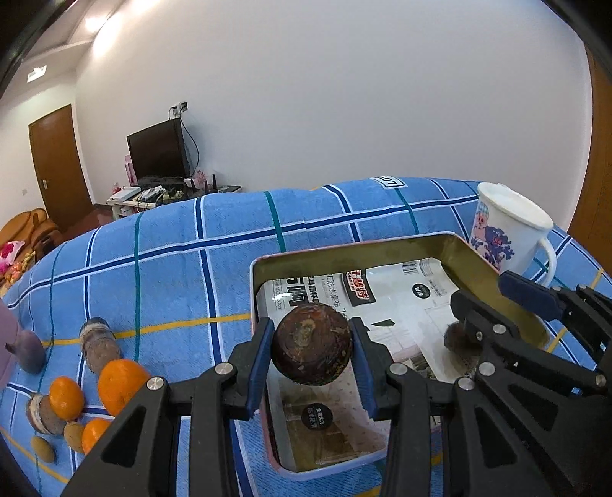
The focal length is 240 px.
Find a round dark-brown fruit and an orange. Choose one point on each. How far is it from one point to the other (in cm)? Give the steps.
Round dark-brown fruit: pixel (311, 342), depth ≈ 9.8 cm
Orange: pixel (122, 378), depth ≈ 10.2 cm
Gap across the image ≈ 12.8 cm
Depth gap = 10.2 − 9.8 = 0.4 cm
Distance = √(gap across the image² + depth gap²) = √(12.8² + 0.4²) = 12.8 cm
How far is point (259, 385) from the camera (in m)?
0.080
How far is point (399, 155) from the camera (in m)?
0.988
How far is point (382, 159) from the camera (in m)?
1.035
